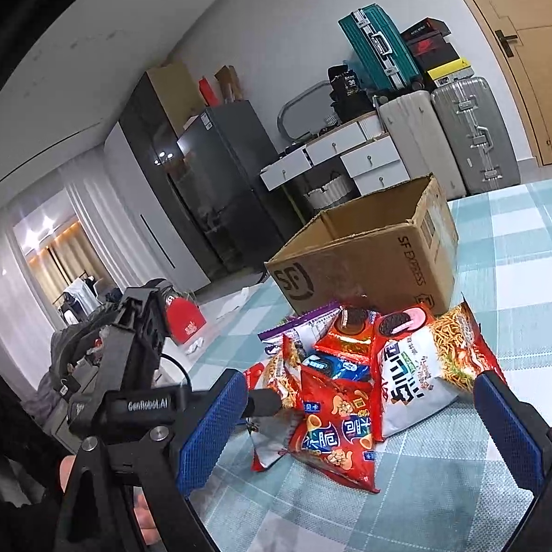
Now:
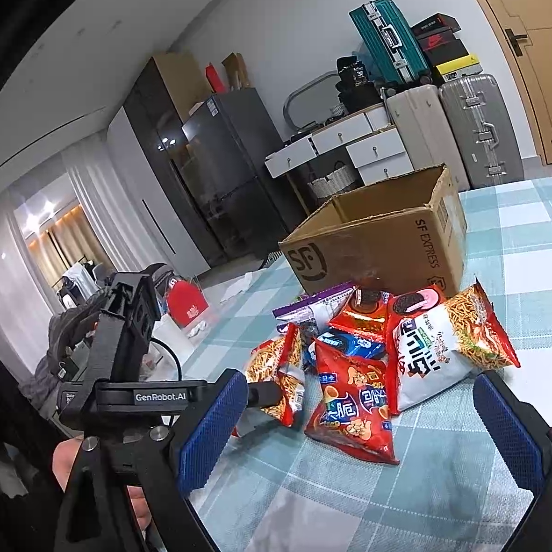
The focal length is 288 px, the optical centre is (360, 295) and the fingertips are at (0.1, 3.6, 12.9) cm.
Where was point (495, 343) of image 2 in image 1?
[482, 367]
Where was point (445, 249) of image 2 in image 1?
[431, 266]
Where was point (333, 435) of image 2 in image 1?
[317, 462]
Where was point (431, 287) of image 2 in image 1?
[418, 305]
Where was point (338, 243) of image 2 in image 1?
[322, 262]
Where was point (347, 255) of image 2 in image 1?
[333, 274]
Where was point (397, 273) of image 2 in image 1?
[384, 291]
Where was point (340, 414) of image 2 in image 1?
[321, 443]
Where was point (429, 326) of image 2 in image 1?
[413, 350]
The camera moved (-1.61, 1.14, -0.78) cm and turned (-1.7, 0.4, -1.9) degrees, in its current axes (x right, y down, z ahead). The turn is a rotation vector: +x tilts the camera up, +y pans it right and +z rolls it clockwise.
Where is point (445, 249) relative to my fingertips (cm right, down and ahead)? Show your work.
In image 1: (431, 266)
Lens distortion: too large to triangulate
Depth ~ 25.3 cm
Right of the camera ~ 7.8 cm
Down from the camera ~ -4.2 cm
Offset = (right, down, depth) - fingertips = (7.8, -4.2, 25.3) - (0.1, 3.6, 12.9) = (7.7, -7.8, 12.4) cm
Is that point where the fingertips would close? no
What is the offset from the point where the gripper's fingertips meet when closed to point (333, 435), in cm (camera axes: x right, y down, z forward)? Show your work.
In image 1: (317, 462)
Lens distortion: too large to triangulate
Depth ~ 17.8 cm
Right of the camera ~ -1.8 cm
Down from the camera ~ 9.5 cm
Offset = (right, down, depth) - fingertips = (-1.8, 9.5, 17.8) - (0.1, 3.6, 12.9) = (-1.9, 5.9, 4.9) cm
Is that point where the fingertips would close? no
